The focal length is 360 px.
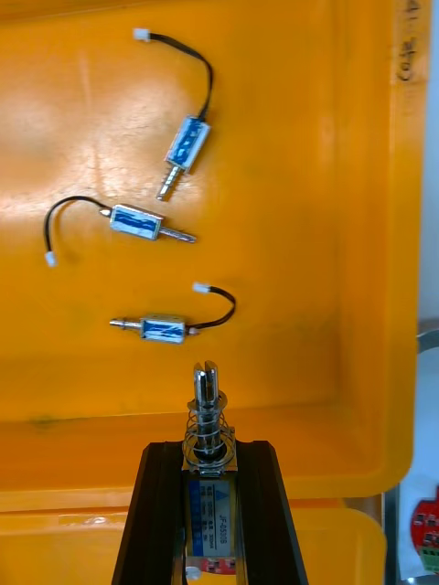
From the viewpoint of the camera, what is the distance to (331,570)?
10.55 inches

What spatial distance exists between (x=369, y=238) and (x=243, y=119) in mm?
103

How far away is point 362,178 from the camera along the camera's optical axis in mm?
193

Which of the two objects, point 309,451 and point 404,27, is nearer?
point 404,27

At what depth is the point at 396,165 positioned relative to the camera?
16.1 cm

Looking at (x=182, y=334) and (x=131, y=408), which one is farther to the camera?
(x=131, y=408)

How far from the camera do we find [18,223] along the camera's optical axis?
0.240 meters

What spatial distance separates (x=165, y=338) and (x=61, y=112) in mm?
158

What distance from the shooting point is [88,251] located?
243 mm

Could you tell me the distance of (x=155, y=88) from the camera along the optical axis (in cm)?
21.7

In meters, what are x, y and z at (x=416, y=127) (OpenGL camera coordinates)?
(0.091, 0.069, -0.157)

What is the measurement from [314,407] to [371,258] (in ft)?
0.419

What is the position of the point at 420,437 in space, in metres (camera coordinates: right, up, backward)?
(0.157, -0.115, -0.266)

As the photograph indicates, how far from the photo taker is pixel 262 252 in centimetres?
23.8

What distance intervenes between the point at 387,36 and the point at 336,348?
0.598 feet

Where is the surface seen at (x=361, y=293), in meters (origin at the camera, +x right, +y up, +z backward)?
(0.088, -0.006, -0.209)

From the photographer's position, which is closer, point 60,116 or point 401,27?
point 401,27

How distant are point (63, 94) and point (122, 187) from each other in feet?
0.215

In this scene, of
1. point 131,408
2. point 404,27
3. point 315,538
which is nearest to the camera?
point 404,27

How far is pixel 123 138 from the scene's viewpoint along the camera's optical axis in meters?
0.225

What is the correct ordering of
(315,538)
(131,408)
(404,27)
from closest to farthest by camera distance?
(404,27), (131,408), (315,538)

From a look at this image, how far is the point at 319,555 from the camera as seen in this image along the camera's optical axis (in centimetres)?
29.4

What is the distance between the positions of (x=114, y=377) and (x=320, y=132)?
0.716 feet
